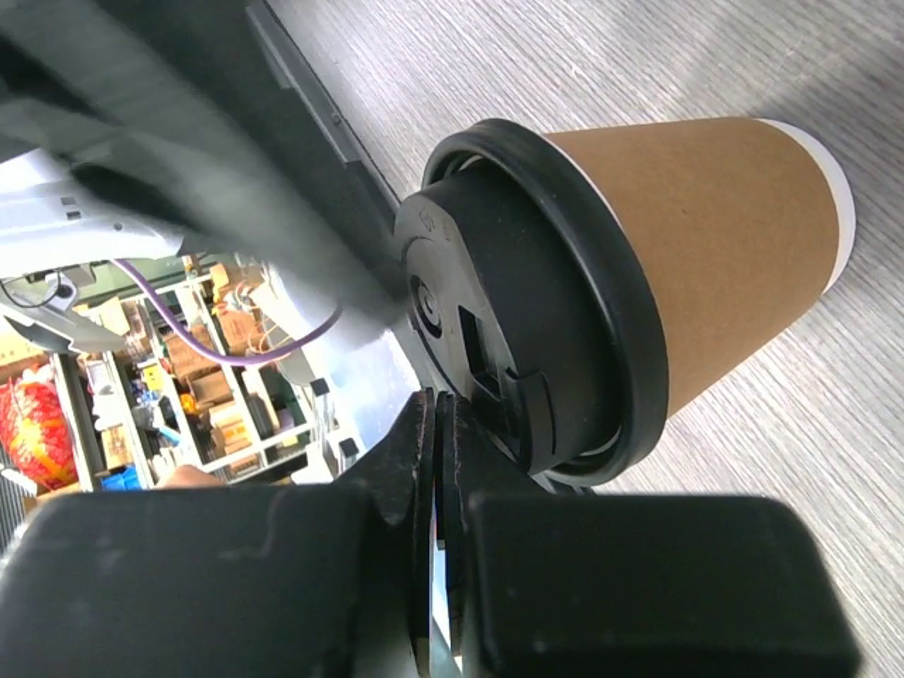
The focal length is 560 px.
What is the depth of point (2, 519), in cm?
306.3
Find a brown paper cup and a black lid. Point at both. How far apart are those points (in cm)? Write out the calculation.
Brown paper cup: pixel (732, 208), depth ≈ 12.0 cm
Black lid: pixel (534, 317), depth ≈ 10.3 cm
Offset in the image plane ≈ 5.2 cm
Depth offset = 12.0 - 10.3 = 1.7 cm
Straight-line distance = sqrt(offset in the image plane^2 + depth offset^2) = sqrt(5.2^2 + 1.7^2) = 5.5 cm
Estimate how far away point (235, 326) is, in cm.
392.5
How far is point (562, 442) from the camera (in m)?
0.110
